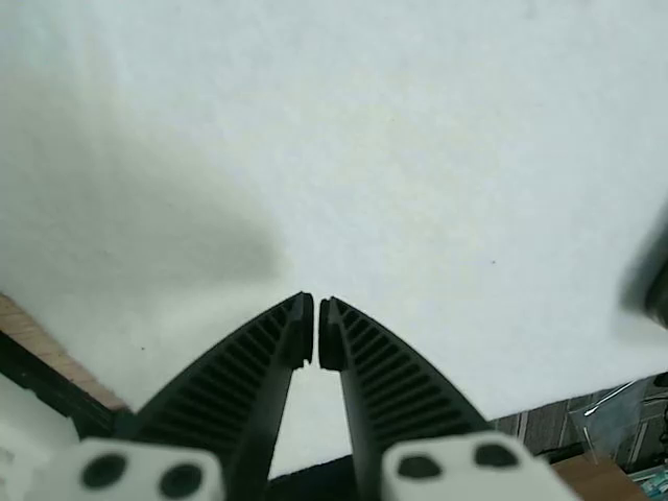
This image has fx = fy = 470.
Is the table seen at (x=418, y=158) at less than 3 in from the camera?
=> No
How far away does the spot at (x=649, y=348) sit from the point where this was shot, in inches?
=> Roughly 8 in from the viewpoint.
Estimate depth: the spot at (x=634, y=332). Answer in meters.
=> Looks like 0.19 m.
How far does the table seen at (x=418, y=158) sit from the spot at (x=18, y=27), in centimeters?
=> Best guess: 10 cm.
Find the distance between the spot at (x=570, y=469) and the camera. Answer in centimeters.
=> It's 119 cm away.
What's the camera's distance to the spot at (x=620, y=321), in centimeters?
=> Estimated at 19 cm.
